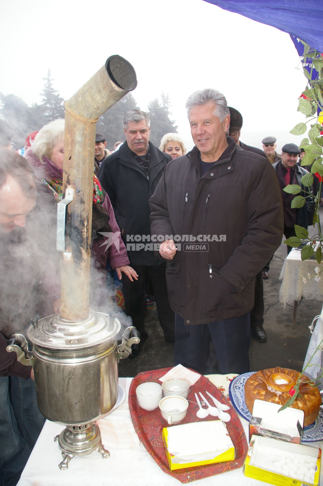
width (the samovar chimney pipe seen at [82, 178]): 2.5 in
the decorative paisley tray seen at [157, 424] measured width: 14.5 in
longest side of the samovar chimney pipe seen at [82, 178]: 22.9 in
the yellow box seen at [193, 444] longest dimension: 6.6 in
